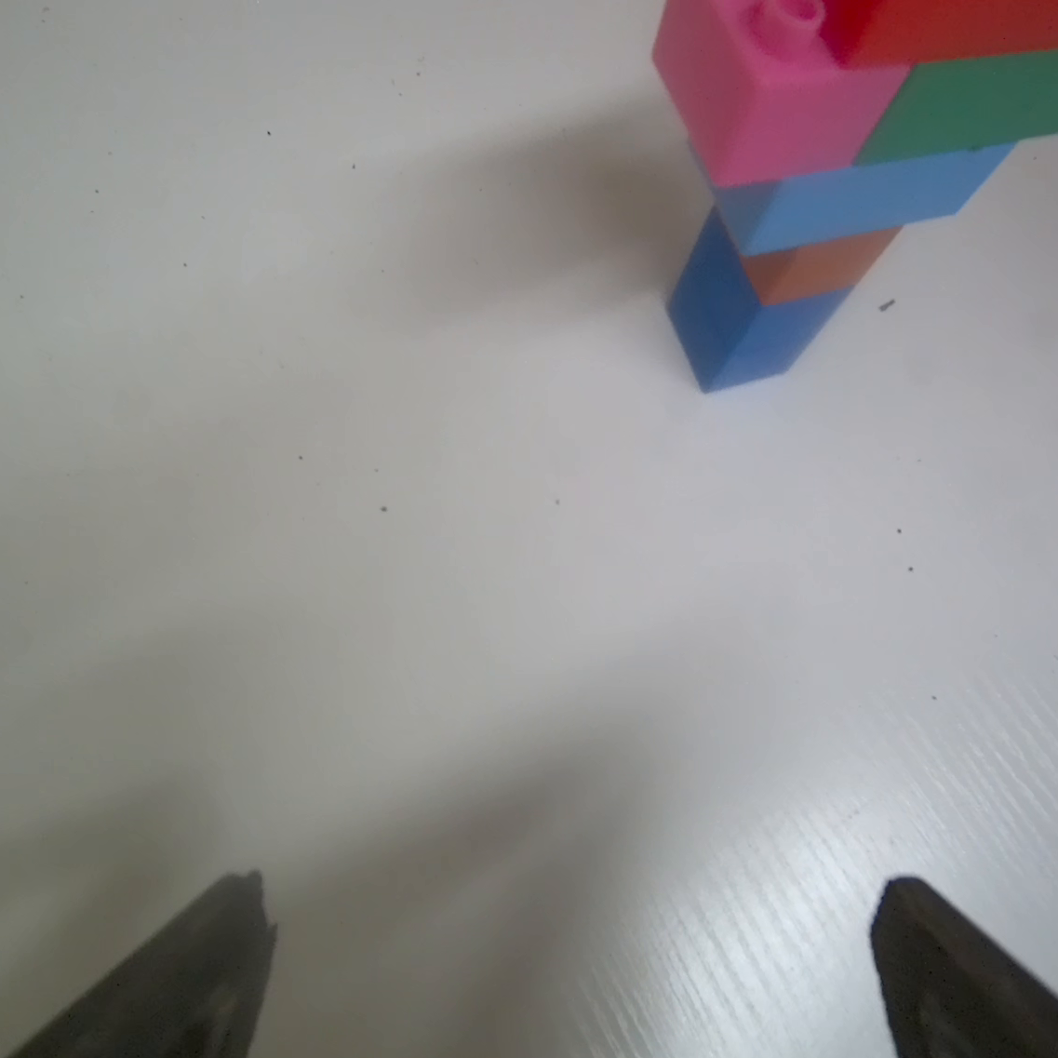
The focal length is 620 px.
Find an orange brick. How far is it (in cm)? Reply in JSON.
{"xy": [813, 269], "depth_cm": 15.0}
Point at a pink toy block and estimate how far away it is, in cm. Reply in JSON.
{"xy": [776, 113], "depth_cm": 10.4}
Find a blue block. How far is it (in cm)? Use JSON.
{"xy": [745, 339], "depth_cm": 16.8}
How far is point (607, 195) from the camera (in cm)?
20.2
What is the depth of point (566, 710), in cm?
15.2
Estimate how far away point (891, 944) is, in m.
0.090
